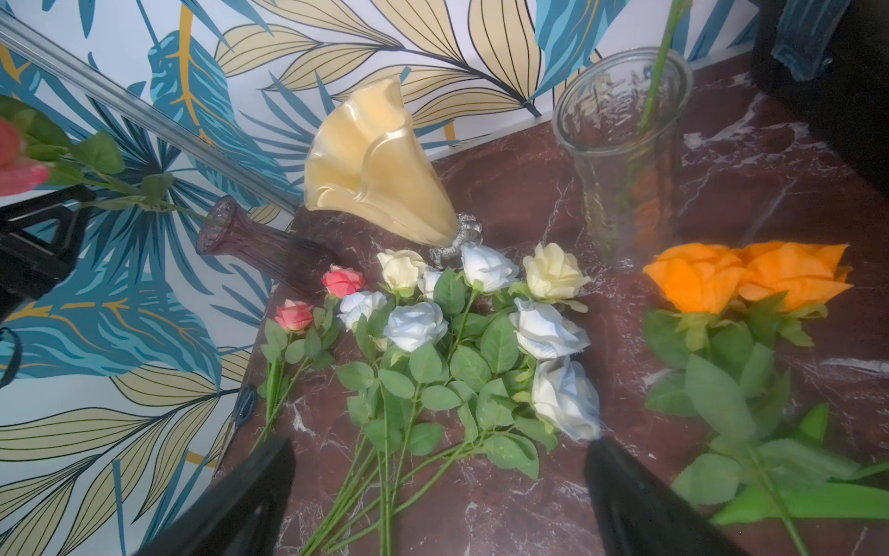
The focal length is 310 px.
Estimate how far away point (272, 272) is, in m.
0.544
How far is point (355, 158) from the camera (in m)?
0.373
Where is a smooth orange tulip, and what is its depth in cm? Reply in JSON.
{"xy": [696, 273], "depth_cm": 26.5}
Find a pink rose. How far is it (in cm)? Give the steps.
Position in the image: (294, 313)
Opposite edges: (276, 313), (313, 319)
Size in pixels = √((313 - 276)² + (319 - 313)²) = 37 px
Real size ≈ 6.8 cm
Depth = focal length · real size / size in pixels = 310 · 6.8 / 37 = 57.0 cm
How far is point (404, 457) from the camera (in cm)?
40.7
